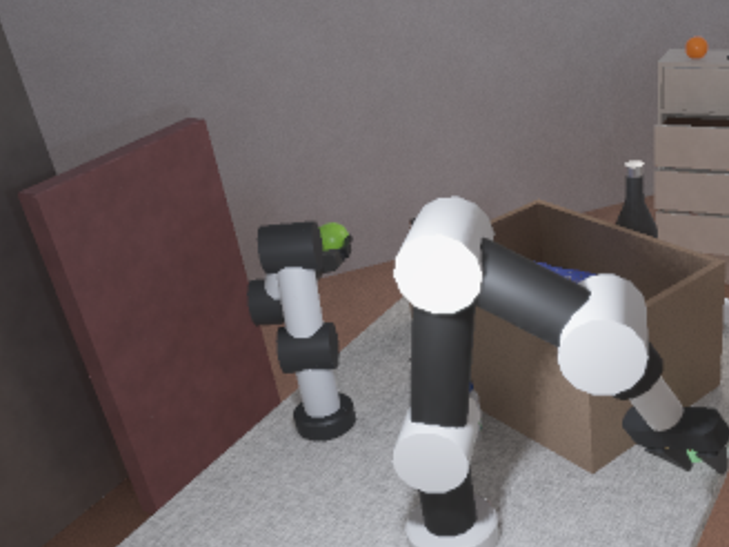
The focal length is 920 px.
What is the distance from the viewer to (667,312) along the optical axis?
1.239 m

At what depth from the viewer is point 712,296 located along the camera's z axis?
129.4 cm

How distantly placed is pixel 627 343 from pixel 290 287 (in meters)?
0.607

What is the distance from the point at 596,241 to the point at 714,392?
317mm

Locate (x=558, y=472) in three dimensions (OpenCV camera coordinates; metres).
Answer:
(0.274, 0.283, 1.264)

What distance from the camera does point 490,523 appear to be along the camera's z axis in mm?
1147

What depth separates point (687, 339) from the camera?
1.289 meters

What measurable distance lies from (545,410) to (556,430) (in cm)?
3.3

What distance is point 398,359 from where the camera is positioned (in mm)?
1621

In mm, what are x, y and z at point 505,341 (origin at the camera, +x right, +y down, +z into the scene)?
(202, 97, 1307)

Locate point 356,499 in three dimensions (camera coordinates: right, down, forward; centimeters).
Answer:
(-1.1, 31.9, 129.6)

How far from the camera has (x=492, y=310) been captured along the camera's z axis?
0.961 meters

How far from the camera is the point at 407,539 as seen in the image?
116.7 cm

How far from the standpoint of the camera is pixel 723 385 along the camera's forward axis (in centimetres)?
137.9

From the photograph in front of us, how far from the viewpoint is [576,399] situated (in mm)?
1214
